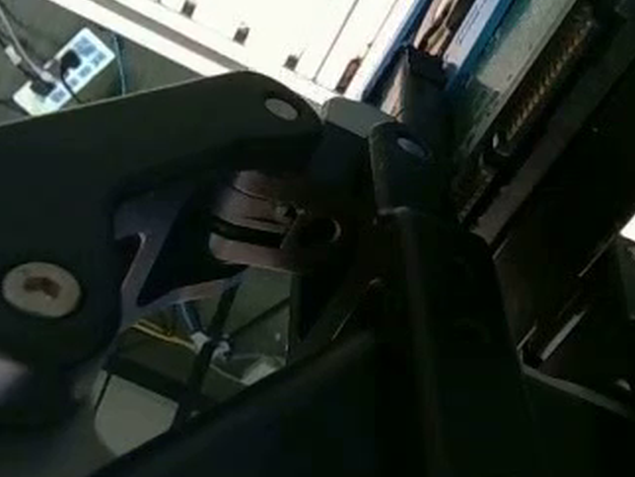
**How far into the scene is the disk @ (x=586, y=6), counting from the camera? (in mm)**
102

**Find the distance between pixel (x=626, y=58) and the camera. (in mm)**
99

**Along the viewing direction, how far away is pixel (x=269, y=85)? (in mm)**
115

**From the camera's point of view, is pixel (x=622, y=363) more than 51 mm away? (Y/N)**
Y.

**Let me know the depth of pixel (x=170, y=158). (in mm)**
95

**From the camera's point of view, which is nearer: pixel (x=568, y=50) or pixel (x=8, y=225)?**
pixel (x=8, y=225)

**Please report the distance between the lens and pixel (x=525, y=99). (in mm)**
112

